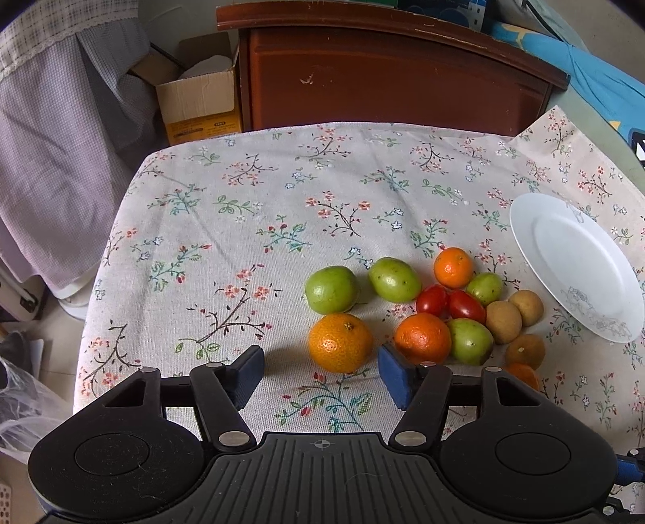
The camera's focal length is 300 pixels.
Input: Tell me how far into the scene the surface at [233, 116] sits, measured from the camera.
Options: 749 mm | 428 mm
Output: 428 mm
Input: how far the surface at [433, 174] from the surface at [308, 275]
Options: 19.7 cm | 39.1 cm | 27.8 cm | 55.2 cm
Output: 19.7 cm
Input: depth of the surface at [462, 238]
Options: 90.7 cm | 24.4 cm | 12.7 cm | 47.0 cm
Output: 24.4 cm
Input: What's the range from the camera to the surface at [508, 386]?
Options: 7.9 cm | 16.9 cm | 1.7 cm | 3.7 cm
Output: 7.9 cm
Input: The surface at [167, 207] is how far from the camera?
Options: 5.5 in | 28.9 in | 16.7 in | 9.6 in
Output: 9.6 in
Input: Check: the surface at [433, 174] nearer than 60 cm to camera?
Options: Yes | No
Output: Yes
